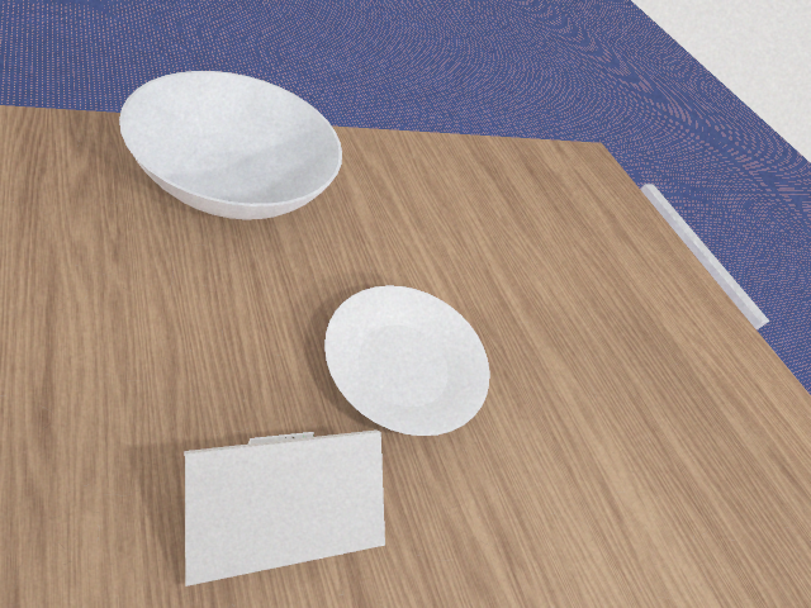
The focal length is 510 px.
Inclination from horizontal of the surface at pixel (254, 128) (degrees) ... 45°
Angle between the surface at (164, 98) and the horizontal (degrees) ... 63°
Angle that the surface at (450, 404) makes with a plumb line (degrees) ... 60°
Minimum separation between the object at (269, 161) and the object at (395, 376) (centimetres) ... 9.3 cm
